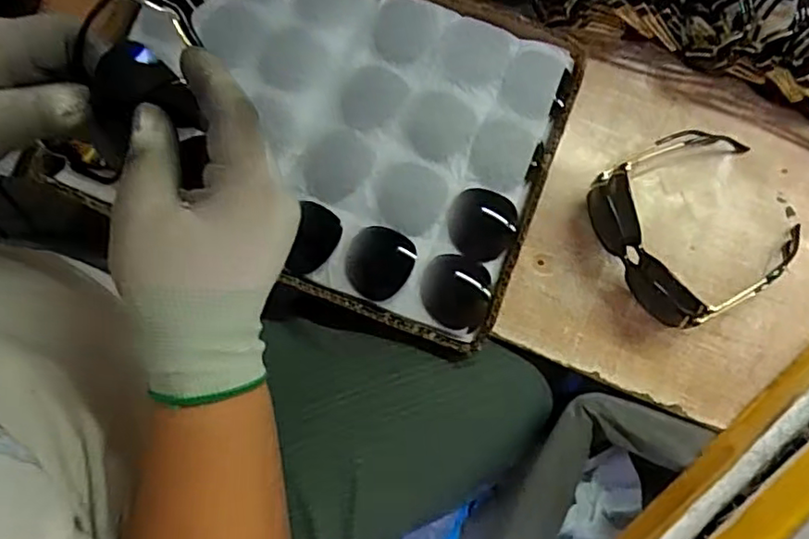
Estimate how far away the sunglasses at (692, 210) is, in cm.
53.8
